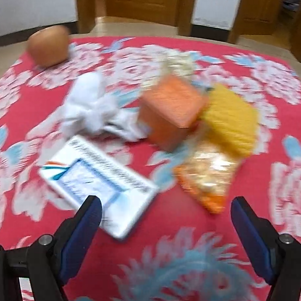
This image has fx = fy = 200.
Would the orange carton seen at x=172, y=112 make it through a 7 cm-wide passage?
Yep.
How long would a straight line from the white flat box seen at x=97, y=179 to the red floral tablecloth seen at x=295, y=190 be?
19.2 cm
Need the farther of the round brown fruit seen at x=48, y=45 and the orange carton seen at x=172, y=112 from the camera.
The round brown fruit, by depth.
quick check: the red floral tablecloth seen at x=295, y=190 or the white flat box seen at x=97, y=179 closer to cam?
Looks like the white flat box.
